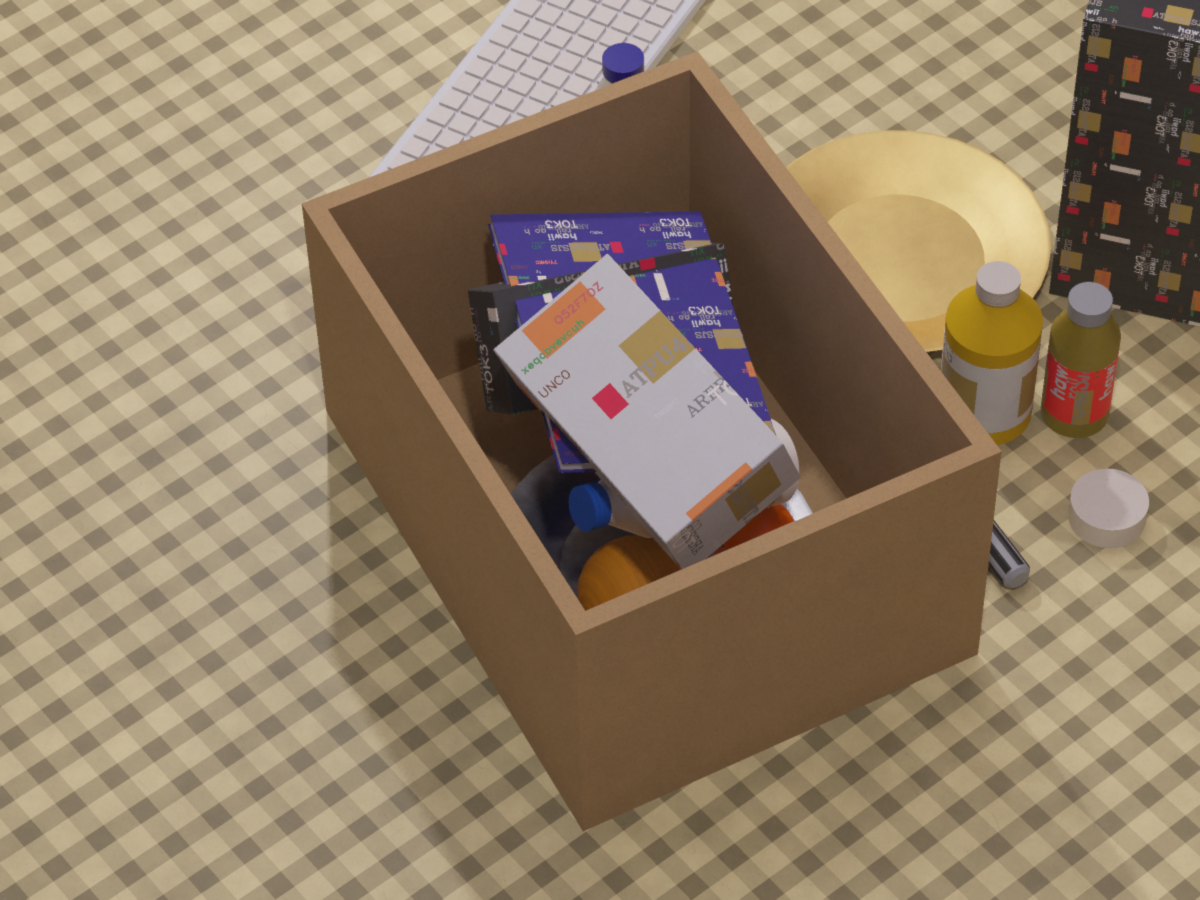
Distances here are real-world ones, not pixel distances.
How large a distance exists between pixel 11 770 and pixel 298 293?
449 millimetres

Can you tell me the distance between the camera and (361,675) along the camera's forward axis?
7.910ft

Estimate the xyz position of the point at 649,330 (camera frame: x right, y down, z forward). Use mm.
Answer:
(32, -76, 2283)

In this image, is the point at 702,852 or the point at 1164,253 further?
the point at 1164,253

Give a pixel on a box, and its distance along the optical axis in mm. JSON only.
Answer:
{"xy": [648, 413], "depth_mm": 2262}

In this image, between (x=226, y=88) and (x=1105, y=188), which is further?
(x=226, y=88)

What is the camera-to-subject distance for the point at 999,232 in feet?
8.658

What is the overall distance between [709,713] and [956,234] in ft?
1.687

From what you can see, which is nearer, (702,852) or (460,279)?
(702,852)

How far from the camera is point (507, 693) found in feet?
7.798

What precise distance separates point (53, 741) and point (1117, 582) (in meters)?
0.729

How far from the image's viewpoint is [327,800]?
234.9cm

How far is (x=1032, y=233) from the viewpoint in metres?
2.624

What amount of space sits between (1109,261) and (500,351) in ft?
1.671

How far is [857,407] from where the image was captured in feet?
7.896

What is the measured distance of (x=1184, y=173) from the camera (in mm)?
2476

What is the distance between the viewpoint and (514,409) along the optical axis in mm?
2380

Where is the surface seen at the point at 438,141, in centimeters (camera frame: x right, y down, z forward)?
(-12.2, -23.2, 269.5)
